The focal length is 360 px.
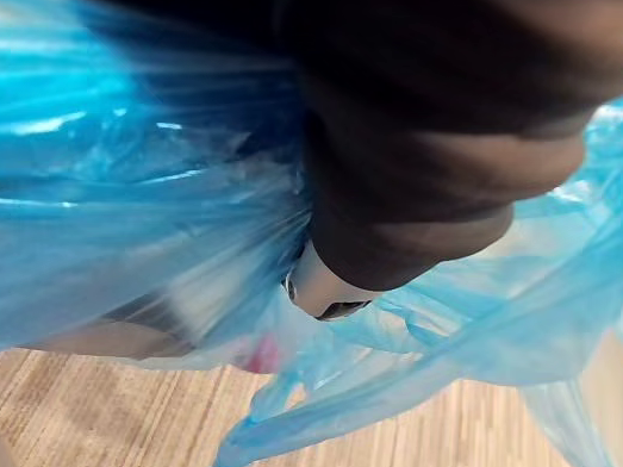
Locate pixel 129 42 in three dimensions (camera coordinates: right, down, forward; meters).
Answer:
(-0.050, -0.053, 0.104)

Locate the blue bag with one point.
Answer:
[114,190]

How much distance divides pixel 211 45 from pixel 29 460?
0.675 metres

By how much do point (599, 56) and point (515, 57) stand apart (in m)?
0.020

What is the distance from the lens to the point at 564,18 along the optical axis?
0.069 metres

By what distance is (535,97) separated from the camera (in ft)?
0.219

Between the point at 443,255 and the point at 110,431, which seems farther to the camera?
the point at 110,431

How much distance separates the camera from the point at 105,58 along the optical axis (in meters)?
0.108

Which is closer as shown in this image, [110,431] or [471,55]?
[471,55]

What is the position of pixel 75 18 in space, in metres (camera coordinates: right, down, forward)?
(-0.063, -0.058, 0.102)

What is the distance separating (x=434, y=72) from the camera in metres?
0.064

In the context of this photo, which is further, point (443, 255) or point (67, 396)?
point (67, 396)

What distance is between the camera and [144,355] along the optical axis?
22.6cm

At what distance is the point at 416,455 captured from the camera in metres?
0.968

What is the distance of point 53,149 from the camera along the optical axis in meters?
0.119

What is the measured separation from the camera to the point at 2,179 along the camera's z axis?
12.0 centimetres

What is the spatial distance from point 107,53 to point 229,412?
2.429 feet

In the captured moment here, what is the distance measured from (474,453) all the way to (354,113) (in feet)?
4.539
